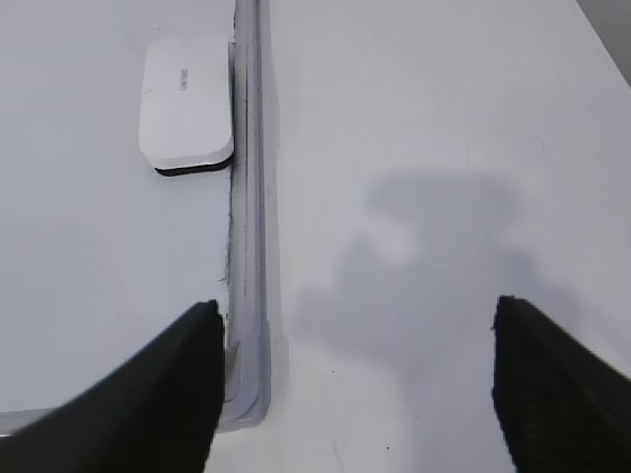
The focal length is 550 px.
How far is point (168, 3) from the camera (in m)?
0.511
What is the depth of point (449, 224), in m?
0.367
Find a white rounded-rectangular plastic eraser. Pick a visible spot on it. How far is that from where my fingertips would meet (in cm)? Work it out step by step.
Where the fingertips would meet: at (357, 335), depth ≈ 12.1 cm
White rounded-rectangular plastic eraser: at (186, 105), depth ≈ 39.8 cm
Forward = object depth - fingertip depth = 39.8 - 12.1 = 27.7 cm
Right of the fingertips ≈ -12.6 cm
Down from the fingertips ≈ -10.7 cm
Straight-line distance = sqrt(forward^2 + right^2 + down^2) = sqrt(27.7^2 + (-12.6)^2 + (-10.7)^2) = 32.3 cm
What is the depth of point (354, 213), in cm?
37.1
